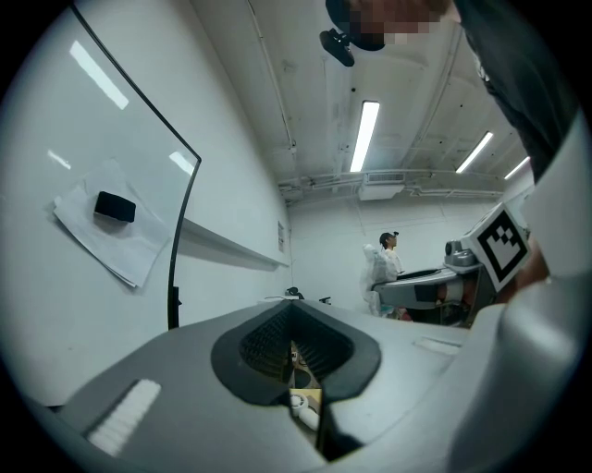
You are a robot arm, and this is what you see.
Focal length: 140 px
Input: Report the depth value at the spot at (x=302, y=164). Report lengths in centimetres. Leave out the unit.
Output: 278.8
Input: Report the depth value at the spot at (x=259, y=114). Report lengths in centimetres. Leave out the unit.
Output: 154.9
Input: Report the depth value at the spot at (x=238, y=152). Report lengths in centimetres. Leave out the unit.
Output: 132.4
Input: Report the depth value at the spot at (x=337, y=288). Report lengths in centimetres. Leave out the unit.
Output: 304.8
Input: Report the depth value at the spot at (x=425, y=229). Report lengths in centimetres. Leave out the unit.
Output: 300.7
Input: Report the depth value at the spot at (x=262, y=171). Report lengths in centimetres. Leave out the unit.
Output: 209.0
